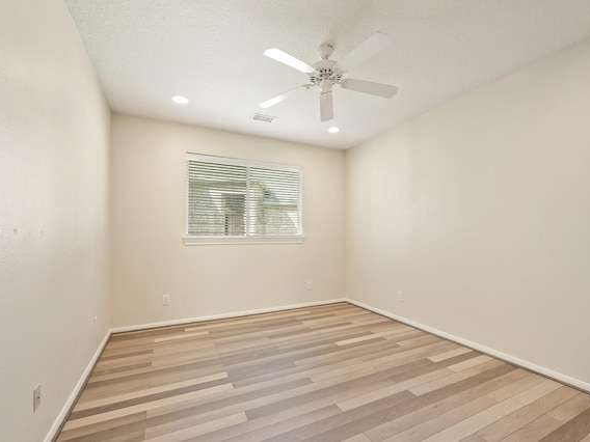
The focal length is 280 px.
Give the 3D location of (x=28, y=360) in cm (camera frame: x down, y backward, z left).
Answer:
(65, -130, 124)

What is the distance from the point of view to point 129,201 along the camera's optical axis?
3350 mm

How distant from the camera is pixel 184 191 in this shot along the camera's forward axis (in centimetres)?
364

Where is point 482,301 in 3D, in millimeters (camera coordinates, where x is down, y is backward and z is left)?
(792, -2723, -1843)

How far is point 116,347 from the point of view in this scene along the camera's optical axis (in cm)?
284

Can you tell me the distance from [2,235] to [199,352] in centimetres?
205

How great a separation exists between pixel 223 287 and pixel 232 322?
1.53 ft

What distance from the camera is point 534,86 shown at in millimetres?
2354

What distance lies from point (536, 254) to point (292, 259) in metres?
2.87

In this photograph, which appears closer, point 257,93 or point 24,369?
point 24,369

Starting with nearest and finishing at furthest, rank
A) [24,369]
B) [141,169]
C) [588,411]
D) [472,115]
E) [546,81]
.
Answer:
[24,369] < [588,411] < [546,81] < [472,115] < [141,169]

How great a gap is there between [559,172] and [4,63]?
344 centimetres

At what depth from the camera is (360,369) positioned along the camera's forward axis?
2372mm

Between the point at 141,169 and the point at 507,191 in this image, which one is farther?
the point at 141,169

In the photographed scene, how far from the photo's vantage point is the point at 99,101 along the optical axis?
2654mm

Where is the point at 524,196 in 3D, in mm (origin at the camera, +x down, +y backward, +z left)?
(-212, -2414, -1997)

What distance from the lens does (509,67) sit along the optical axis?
2.42 metres

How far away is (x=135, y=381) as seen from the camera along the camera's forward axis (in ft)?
7.20

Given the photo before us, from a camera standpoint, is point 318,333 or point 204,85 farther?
point 318,333

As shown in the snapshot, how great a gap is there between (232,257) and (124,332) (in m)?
1.50

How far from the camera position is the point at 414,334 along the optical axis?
318cm

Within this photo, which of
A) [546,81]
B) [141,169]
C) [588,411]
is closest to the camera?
[588,411]

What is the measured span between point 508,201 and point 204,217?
3.43 m
